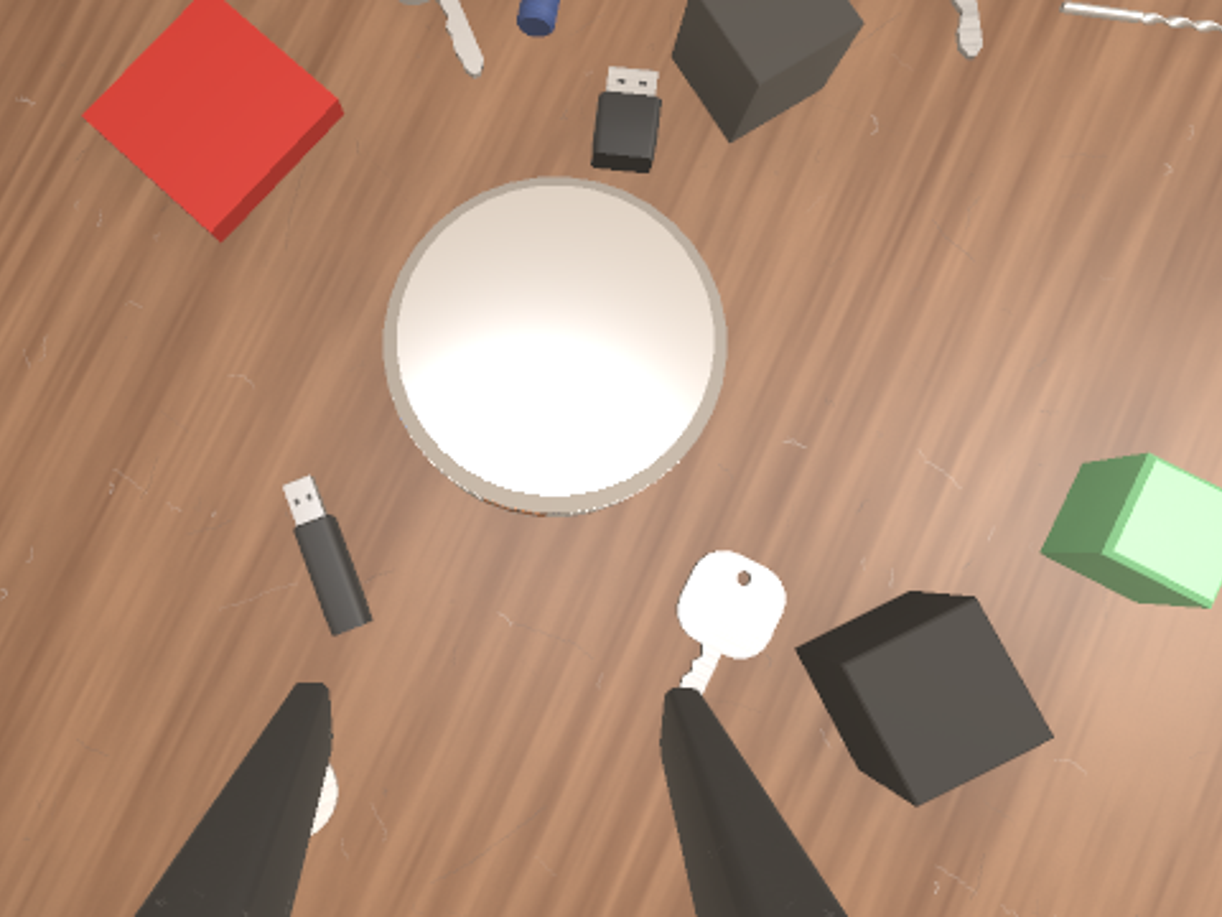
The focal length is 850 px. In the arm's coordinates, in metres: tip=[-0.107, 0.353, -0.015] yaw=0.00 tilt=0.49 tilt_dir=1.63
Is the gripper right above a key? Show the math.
Key: at (726, 612)
Spot straight below the gripper: (504, 665)
Gap right in the picture ≈ 0.060 m
Gap up in the picture ≈ 0.016 m
Picture right, in the arm's axes = (cos(yaw), sin(yaw)) = (cos(0.00), sin(0.00)) = (1.000, 0.000)
Picture up, in the arm's axes = (-sin(yaw), cos(yaw)) = (0.000, 1.000)
Move = gap right · picture right + gap up · picture up = 0.060 · (1.000, 0.000) + 0.016 · (0.000, 1.000) = (0.060, 0.016) m
Target = tip + move = (-0.107, 0.353) + (0.060, 0.016) = (-0.047, 0.369) m
Distance to move = √(0.060² + 0.016²) = 0.062 m
Lined up (within 0.02 m)? 0.062 ≥ 0.02, so no
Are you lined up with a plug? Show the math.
Plug: at (327, 559)
Spot straight below the gripper: (504, 665)
Gap right in the picture ≈ -0.047 m
Gap up in the picture ≈ 0.029 m
Picture right, in the arm's axes = (cos(yaw), sin(yaw)) = (cos(0.00), sin(0.00)) = (1.000, 0.000)
Picture up, in the arm's axes = (-sin(yaw), cos(yaw)) = (0.000, 1.000)
Move = gap right · picture right + gap up · picture up = -0.047 · (1.000, 0.000) + 0.029 · (0.000, 1.000) = (-0.047, 0.029) m
Target = tip + move = (-0.107, 0.353) + (-0.047, 0.029) = (-0.154, 0.382) m
Distance to move = √((-0.047)² + 0.029²) = 0.055 m
Lined up (within 0.02 m)? 0.055 ≥ 0.02, so no
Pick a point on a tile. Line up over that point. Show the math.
Tile: at (215, 115)
Spot straight below the gripper: (504, 665)
Gap right in the picture ≈ -0.085 m
Gap up in the picture ≈ 0.154 m
Picture right, in the arm's axes = (cos(yaw), sin(yaw)) = (cos(0.00), sin(0.00)) = (1.000, 0.000)
Picture up, in the arm's axes = (-sin(yaw), cos(yaw)) = (0.000, 1.000)
Move = gap right · picture right + gap up · picture up = -0.085 · (1.000, 0.000) + 0.154 · (0.000, 1.000) = (-0.085, 0.154) m
Target = tip + move = (-0.107, 0.353) + (-0.085, 0.154) = (-0.192, 0.507) m
Distance to move = √((-0.085)² + 0.154²) = 0.176 m
Lined up to begin with (within 0.02 m)? 0.176 ≥ 0.02, so no
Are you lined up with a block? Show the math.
Block: at (925, 694)
Spot straight below the gripper: (504, 665)
Gap right in the picture ≈ 0.097 m
Gap up in the picture ≈ 0.000 m
Picture right, in the arm's axes = (cos(yaw), sin(yaw)) = (cos(0.00), sin(0.00)) = (1.000, 0.000)
Picture up, in the arm's axes = (-sin(yaw), cos(yaw)) = (0.000, 1.000)
Move = gap right · picture right + gap up · picture up = 0.097 · (1.000, 0.000) + 0.000 · (0.000, 1.000) = (0.097, 0.000) m
Target = tip + move = (-0.107, 0.353) + (0.097, 0.000) = (-0.010, 0.353) m
Distance to move = √(0.097² + 0.000²) = 0.097 m
Lined up (within 0.02 m)? 0.097 ≥ 0.02, so no
